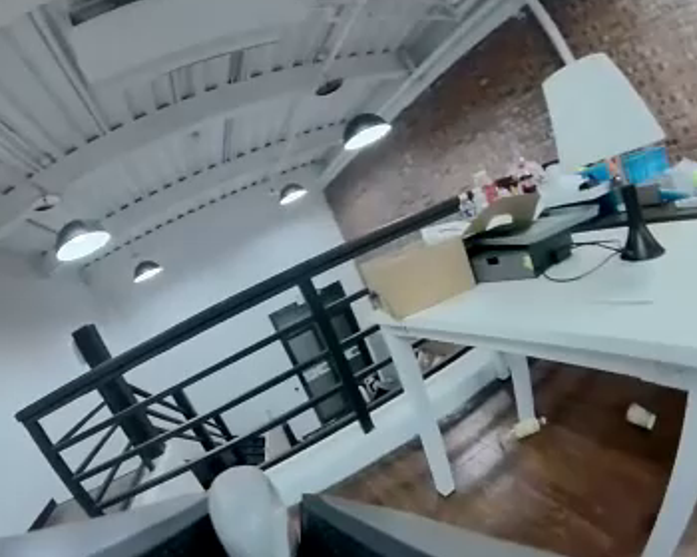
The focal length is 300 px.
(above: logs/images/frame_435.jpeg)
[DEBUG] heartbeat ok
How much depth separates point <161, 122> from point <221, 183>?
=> Behind point <161, 122>, at a greater camera distance, sits point <221, 183>, by 199 cm.
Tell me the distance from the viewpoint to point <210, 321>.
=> Measured from the camera, point <210, 321> is 111 cm away.
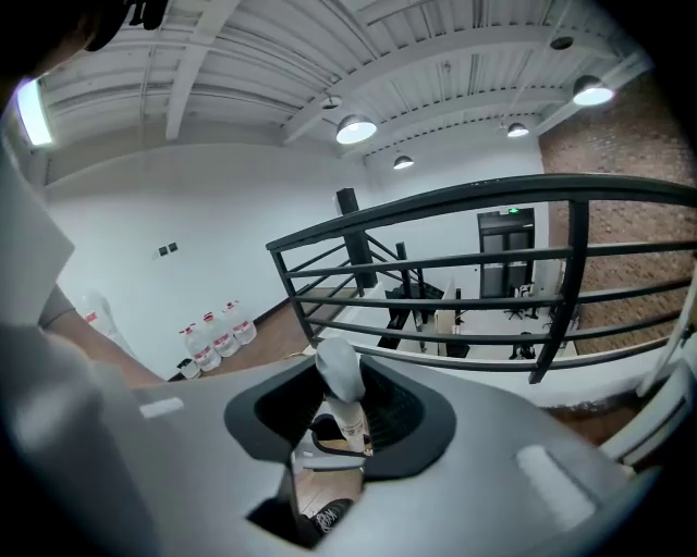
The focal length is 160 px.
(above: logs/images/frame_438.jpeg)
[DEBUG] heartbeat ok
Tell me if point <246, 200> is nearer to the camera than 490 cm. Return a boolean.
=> true
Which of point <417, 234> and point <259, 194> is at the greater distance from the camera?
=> Seen from the camera, of point <417, 234> and point <259, 194> the further one is point <417, 234>.
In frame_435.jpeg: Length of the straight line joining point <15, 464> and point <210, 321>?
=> The Euclidean distance from point <15, 464> to point <210, 321> measures 256 cm.
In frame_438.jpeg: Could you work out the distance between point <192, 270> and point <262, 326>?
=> The vector from point <192, 270> to point <262, 326> has a length of 115 cm.
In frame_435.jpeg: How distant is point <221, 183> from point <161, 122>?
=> distance from point <161, 122> to point <221, 183> is roughly 200 cm
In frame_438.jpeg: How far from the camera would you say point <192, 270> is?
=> The z-distance from the camera to point <192, 270> is 150 cm.
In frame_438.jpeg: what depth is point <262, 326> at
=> Relative to the camera, point <262, 326> sits at a depth of 209 cm.
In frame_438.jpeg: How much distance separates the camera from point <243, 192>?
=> The distance between the lens and point <243, 192> is 196 cm.
